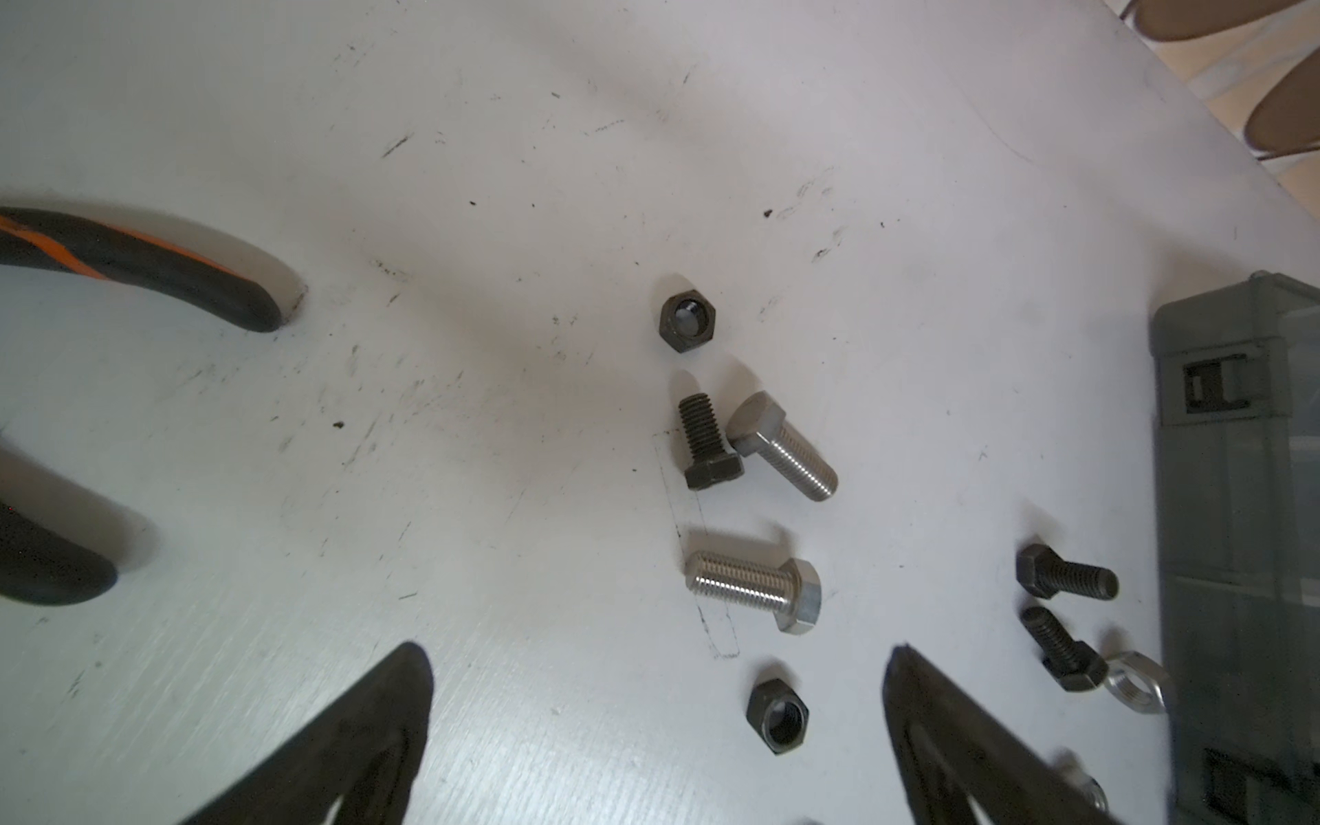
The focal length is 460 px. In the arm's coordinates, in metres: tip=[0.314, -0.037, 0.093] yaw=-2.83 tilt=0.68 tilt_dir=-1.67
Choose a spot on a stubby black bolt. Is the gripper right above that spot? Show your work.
Stubby black bolt: pixel (717, 465)
Where the gripper would land: (584, 591)
Gap right in the picture ≈ 0.044 m
Gap up in the picture ≈ 0.043 m
Picture right, in the arm's axes = (cos(yaw), sin(yaw)) = (cos(-2.83), sin(-2.83)) = (-0.952, -0.307)
Picture up, in the arm's axes = (-sin(yaw), cos(yaw)) = (0.307, -0.952)
Move = gap right × picture right + gap up × picture up = 0.044 × (-0.952, -0.307) + 0.043 × (0.307, -0.952) = (-0.029, -0.054) m
Goal = tip + move = (0.314, -0.037) + (-0.029, -0.054) = (0.285, -0.091) m
Length of the move = √((-0.029)² + (-0.054)²) = 0.061 m
Lined up (within 0.02 m)? 0.061 ≥ 0.02, so no
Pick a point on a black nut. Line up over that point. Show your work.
Black nut: pixel (777, 711)
Where the gripper would land: (584, 591)
Gap right in the picture ≈ 0.076 m
Gap up in the picture ≈ -0.047 m
Picture right, in the arm's axes = (cos(yaw), sin(yaw)) = (cos(-2.83), sin(-2.83)) = (-0.952, -0.307)
Picture up, in the arm's axes = (-sin(yaw), cos(yaw)) = (0.307, -0.952)
Move = gap right × picture right + gap up × picture up = 0.076 × (-0.952, -0.307) + (-0.047) × (0.307, -0.952) = (-0.087, 0.021) m
Goal = tip + move = (0.314, -0.037) + (-0.087, 0.021) = (0.227, -0.016) m
Length of the move = √((-0.087)² + 0.021²) = 0.089 m
Lined up already (within 0.02 m)? 0.089 ≥ 0.02, so no
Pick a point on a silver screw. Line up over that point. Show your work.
Silver screw: pixel (781, 591)
Where the gripper would land: (584, 591)
Gap right in the picture ≈ 0.073 m
Gap up in the picture ≈ -0.001 m
Picture right, in the arm's axes = (cos(yaw), sin(yaw)) = (cos(-2.83), sin(-2.83)) = (-0.952, -0.307)
Picture up, in the arm's axes = (-sin(yaw), cos(yaw)) = (0.307, -0.952)
Move = gap right × picture right + gap up × picture up = 0.073 × (-0.952, -0.307) + (-0.001) × (0.307, -0.952) = (-0.070, -0.021) m
Goal = tip + move = (0.314, -0.037) + (-0.070, -0.021) = (0.244, -0.058) m
Length of the move = √((-0.070)² + (-0.021)²) = 0.073 m
Lined up already (within 0.02 m)? 0.073 ≥ 0.02, so no
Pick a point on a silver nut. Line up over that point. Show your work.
Silver nut: pixel (1138, 683)
Where the gripper would land: (584, 591)
Gap right in the picture ≈ 0.270 m
Gap up in the picture ≈ -0.054 m
Picture right, in the arm's axes = (cos(yaw), sin(yaw)) = (cos(-2.83), sin(-2.83)) = (-0.952, -0.307)
Picture up, in the arm's axes = (-sin(yaw), cos(yaw)) = (0.307, -0.952)
Move = gap right × picture right + gap up × picture up = 0.270 × (-0.952, -0.307) + (-0.054) × (0.307, -0.952) = (-0.274, -0.031) m
Goal = tip + move = (0.314, -0.037) + (-0.274, -0.031) = (0.040, -0.068) m
Length of the move = √((-0.274)² + (-0.031)²) = 0.276 m
Lined up already (within 0.02 m)? 0.276 ≥ 0.02, so no
